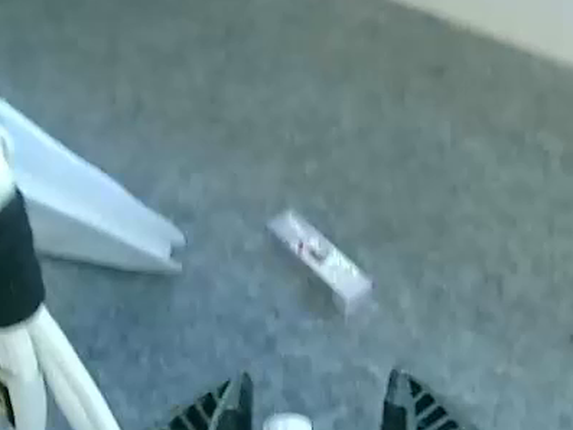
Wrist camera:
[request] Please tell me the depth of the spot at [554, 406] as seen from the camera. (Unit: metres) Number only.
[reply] 0.266
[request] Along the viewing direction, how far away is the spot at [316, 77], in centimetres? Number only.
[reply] 42.4
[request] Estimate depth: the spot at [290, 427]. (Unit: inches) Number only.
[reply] 9.5
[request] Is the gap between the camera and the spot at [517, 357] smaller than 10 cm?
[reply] no
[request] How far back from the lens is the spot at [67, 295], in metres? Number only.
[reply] 0.302
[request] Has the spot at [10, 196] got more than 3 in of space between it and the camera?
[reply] yes
